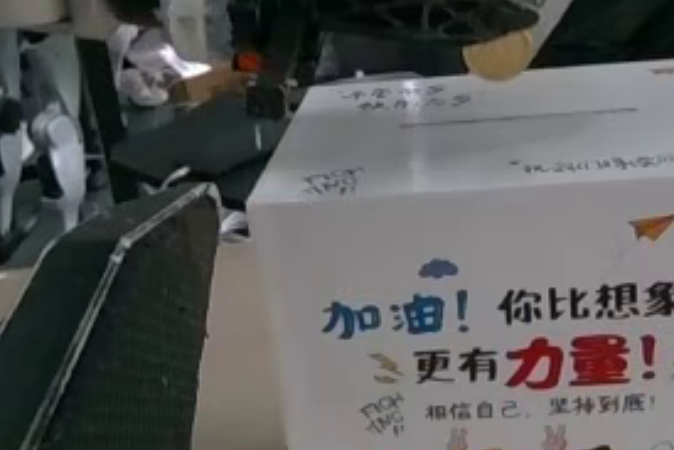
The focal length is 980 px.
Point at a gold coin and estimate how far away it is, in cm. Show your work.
Pixel: (500, 52)
Endpoints: (468, 68), (532, 48)
Apparent span = sqrt((532 - 468)^2 + (68 - 48)^2) = 67 px
Real span ≈ 2.5 cm
Depth = focal length * real span / apparent span = 980 * 2.5 / 67 = 36.6 cm
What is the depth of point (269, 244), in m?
0.313
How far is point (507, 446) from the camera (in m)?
0.318
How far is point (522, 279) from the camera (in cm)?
30.5
